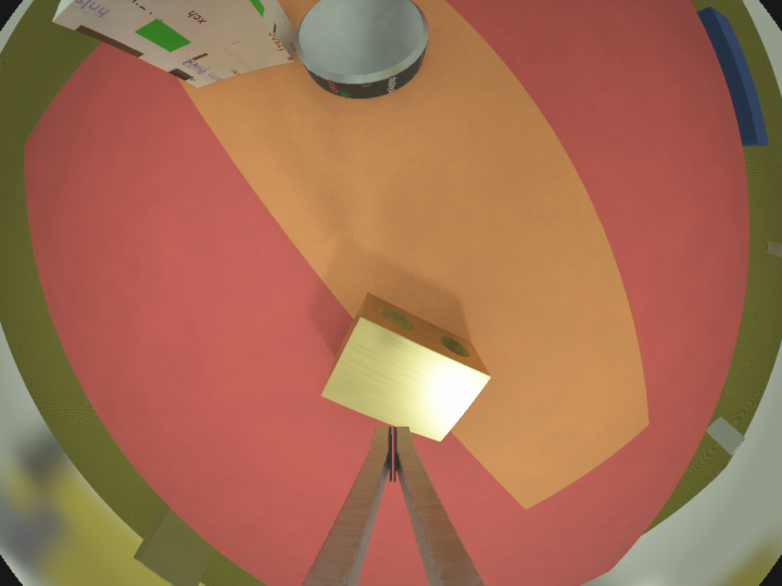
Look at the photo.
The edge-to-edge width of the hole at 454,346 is 2.5 cm.
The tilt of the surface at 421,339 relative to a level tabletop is 89 degrees.
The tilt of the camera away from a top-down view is 16 degrees.
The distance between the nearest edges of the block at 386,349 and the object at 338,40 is 13.7 cm.
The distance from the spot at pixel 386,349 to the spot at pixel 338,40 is 19.1 cm.
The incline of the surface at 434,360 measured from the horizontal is 0 degrees.
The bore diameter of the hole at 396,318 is 2.5 cm.
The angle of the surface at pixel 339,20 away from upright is 90 degrees.
